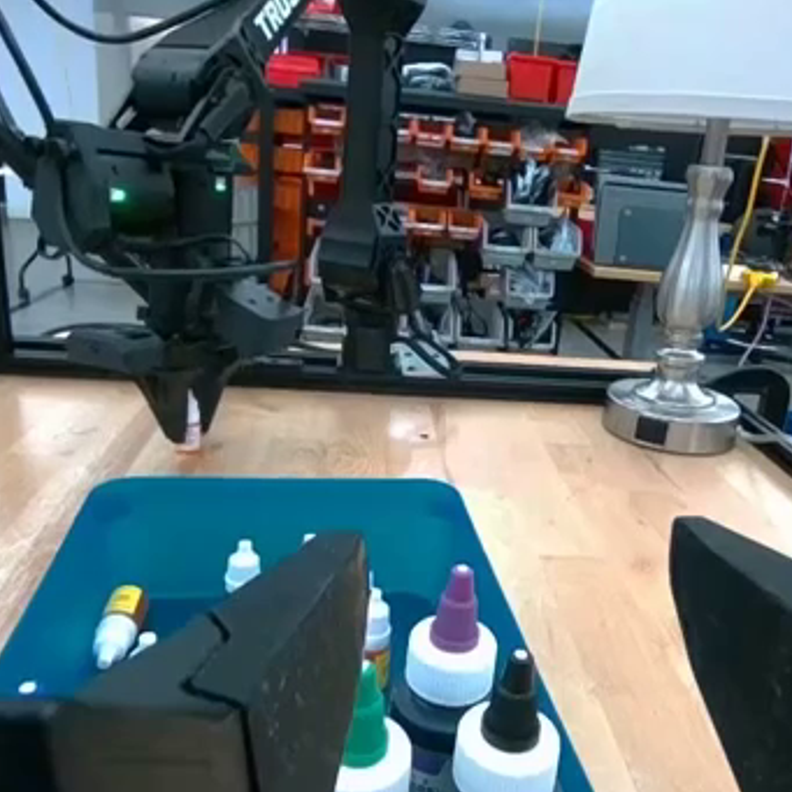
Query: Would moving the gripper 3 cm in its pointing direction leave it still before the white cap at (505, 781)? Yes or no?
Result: yes
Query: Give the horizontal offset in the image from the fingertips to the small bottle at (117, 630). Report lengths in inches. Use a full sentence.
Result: To line the gripper up with the small bottle at (117, 630), it needs to move 6.5 in left.
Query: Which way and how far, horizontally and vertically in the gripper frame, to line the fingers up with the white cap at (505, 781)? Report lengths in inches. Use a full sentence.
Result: In the tool frame, pointing the fingers straight at the white cap at (505, 781) calls for a shift of 0.2 in right and 3.8 in down.
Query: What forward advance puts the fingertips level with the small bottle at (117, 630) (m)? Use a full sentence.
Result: Along where the gripper points, the separation between its tips and the small bottle at (117, 630) is 0.195 m.
